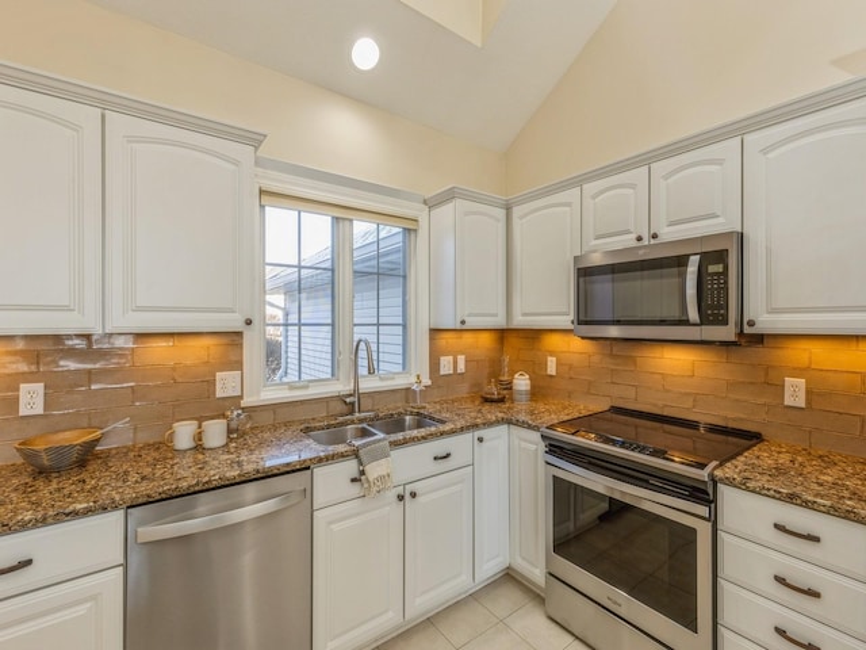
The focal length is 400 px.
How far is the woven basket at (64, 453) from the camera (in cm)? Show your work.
Edges: (15, 449), (103, 434)
Real span ≈ 31.0 cm
Span in the image = sqrt((103 - 15)^2 + (449 - 434)^2) = 89 px
Distance from the camera = focal length * real span / span in the image = 400 * 31.0 / 89 = 139.3 cm
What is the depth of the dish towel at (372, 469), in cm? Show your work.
Edges: (372, 438), (379, 493)
Real span ≈ 23.5 cm
Span in the image = sqrt((379 - 372)^2 + (493 - 438)^2) = 55 px
Distance from the camera = focal length * real span / span in the image = 400 * 23.5 / 55 = 170.9 cm
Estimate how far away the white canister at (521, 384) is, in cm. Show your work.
Edges: (521, 370), (521, 402)
Real span ≈ 21.0 cm
Span in the image = 402 - 370 = 32 px
Distance from the camera = focal length * real span / span in the image = 400 * 21.0 / 32 = 262.5 cm
